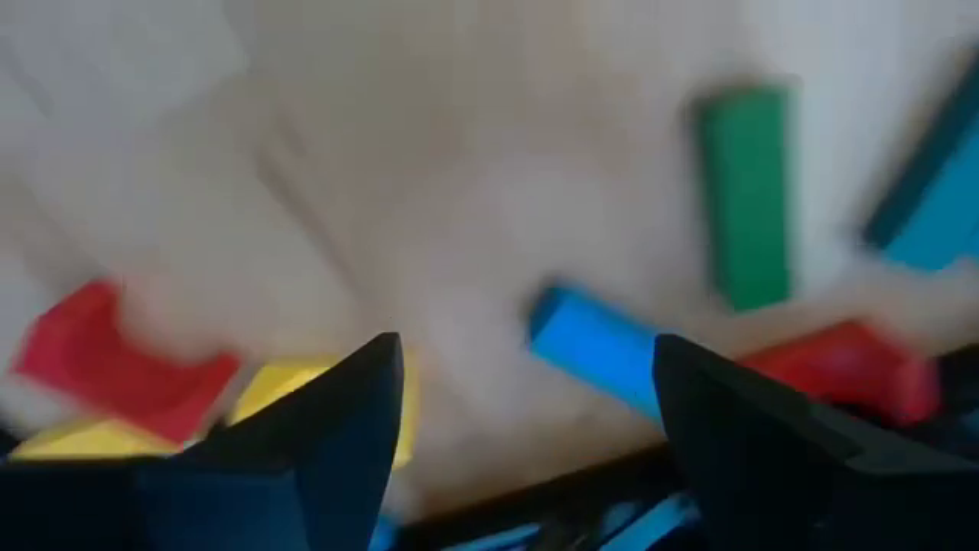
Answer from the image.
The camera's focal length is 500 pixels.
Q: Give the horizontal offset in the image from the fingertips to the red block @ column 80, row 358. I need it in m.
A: 0.15 meters left
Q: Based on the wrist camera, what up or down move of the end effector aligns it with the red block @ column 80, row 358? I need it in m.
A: 0.03 meters down
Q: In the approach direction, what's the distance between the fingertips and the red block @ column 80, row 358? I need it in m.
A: roughly 0.05 meters
